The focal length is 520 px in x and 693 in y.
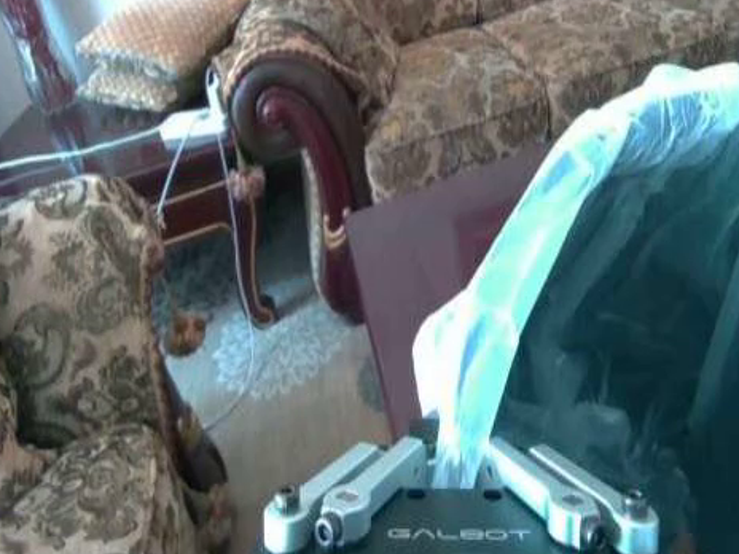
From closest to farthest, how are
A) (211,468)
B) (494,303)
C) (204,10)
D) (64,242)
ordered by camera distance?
(494,303), (64,242), (211,468), (204,10)

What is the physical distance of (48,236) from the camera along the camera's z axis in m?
0.88

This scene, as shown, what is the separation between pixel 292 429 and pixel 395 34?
1.08 meters

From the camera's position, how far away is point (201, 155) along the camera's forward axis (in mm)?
1467

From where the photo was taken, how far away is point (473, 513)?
156 millimetres

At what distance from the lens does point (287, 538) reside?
0.15 m

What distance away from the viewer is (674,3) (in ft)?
5.15

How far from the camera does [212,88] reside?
1.44m

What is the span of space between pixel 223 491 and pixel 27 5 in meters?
1.53

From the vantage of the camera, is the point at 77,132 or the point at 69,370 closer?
the point at 69,370

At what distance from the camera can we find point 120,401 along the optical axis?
89.8 centimetres

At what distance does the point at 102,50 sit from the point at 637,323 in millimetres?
1795

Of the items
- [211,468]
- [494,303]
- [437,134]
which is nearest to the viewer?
[494,303]

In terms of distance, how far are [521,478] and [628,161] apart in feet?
0.42

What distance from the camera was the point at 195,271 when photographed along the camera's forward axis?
6.713ft

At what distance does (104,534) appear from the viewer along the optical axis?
71.3 centimetres

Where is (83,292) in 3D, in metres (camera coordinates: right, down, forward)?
(-0.458, 0.018, 0.876)

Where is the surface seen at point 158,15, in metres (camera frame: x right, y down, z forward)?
(-0.669, -0.630, 1.695)

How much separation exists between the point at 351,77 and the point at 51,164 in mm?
910

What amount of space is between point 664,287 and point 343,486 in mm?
209

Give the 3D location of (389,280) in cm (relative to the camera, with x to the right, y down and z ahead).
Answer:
(3.6, 0.4, 87.4)

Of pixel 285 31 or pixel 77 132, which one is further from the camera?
pixel 77 132

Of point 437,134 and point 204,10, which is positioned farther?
point 204,10
